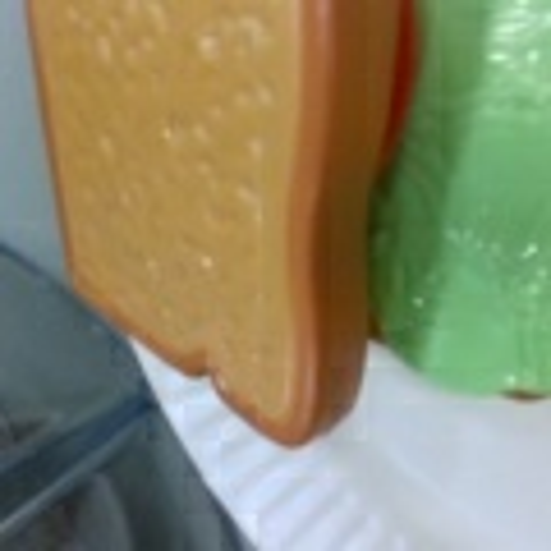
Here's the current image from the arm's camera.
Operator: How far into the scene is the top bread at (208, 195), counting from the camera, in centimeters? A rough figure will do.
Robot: 11
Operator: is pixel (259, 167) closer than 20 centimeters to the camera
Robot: yes
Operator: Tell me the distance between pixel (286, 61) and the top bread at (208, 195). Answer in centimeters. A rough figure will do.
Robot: 3
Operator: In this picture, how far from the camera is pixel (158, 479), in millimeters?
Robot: 224
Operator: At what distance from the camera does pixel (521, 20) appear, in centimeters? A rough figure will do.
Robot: 9
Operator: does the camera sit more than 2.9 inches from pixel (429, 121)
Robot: yes
